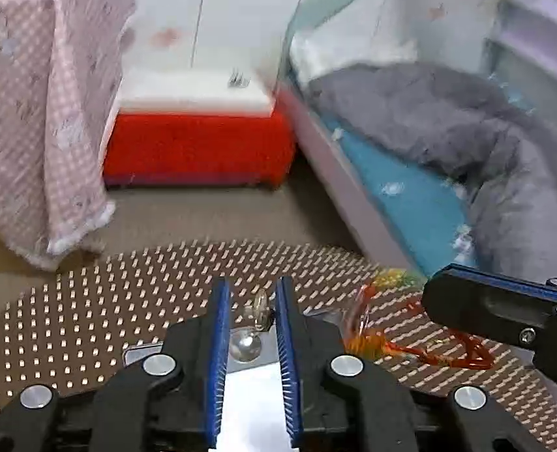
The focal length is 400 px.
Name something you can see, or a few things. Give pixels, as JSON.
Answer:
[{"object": "silver bead", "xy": [247, 347]}]

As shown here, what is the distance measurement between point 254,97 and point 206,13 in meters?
0.399

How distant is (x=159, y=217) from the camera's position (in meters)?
1.393

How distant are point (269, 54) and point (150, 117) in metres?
0.616

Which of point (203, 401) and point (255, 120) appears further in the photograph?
point (255, 120)

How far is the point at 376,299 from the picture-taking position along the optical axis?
370 mm

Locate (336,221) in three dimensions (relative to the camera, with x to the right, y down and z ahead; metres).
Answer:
(0.232, -0.016, 1.597)

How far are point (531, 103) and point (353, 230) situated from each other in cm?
132.8

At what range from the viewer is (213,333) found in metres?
0.095

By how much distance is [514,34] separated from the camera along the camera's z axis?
1.656m

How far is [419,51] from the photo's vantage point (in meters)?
1.734

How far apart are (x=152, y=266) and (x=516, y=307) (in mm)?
303

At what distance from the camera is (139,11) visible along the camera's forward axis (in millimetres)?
1291

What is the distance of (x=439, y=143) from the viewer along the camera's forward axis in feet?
3.704

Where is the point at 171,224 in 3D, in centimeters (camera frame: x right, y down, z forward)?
(-37.5, -0.3, 138.2)

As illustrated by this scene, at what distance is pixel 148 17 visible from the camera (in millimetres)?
1323

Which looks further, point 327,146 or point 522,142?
point 327,146

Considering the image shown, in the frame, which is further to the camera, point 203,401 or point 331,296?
point 331,296
